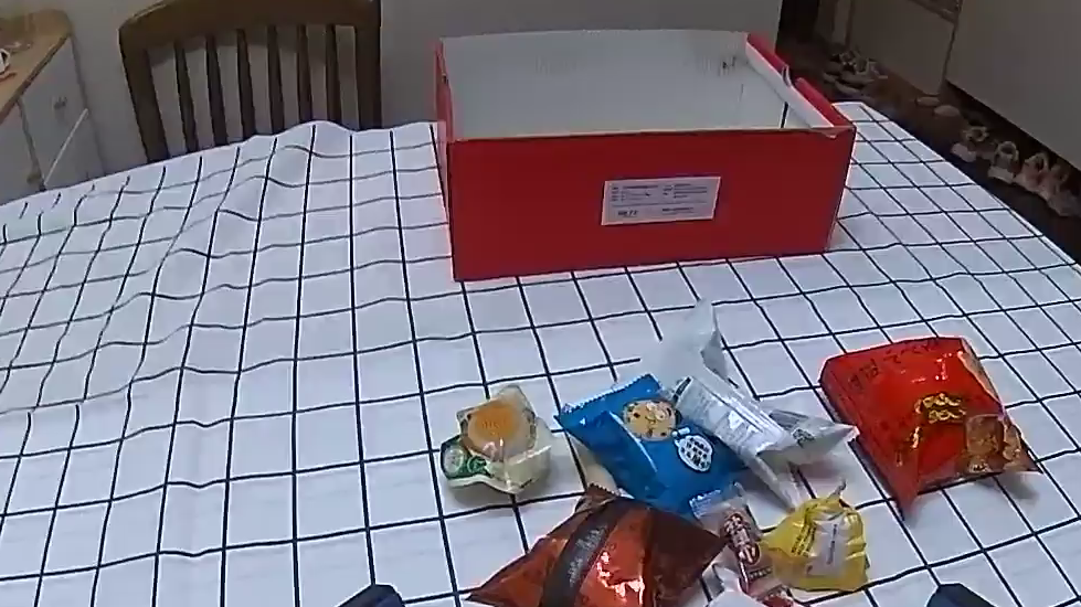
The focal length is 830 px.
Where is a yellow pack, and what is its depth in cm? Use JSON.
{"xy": [820, 544], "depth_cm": 37.2}
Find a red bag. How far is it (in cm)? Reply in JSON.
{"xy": [920, 417], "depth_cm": 41.7}
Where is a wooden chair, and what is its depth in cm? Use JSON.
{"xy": [257, 59], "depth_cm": 114.7}
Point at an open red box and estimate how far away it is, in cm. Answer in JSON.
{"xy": [644, 202], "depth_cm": 54.2}
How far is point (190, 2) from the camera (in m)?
1.02
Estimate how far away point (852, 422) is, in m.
0.46
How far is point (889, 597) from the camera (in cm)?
38.9
